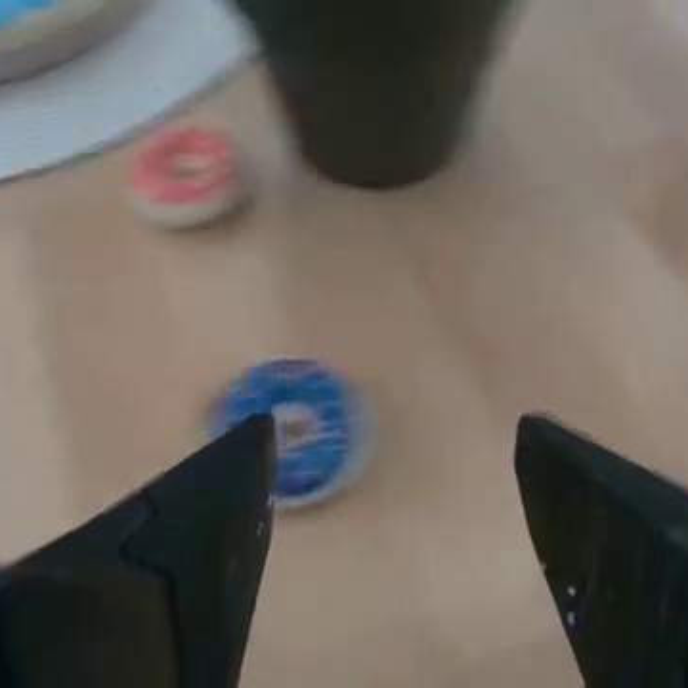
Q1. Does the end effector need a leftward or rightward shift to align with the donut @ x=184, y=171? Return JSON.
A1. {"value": "left"}

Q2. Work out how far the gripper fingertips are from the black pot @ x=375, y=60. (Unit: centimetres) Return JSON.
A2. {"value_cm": 15.0}

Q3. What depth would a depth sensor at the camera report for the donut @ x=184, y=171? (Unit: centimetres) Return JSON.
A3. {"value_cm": 26.9}

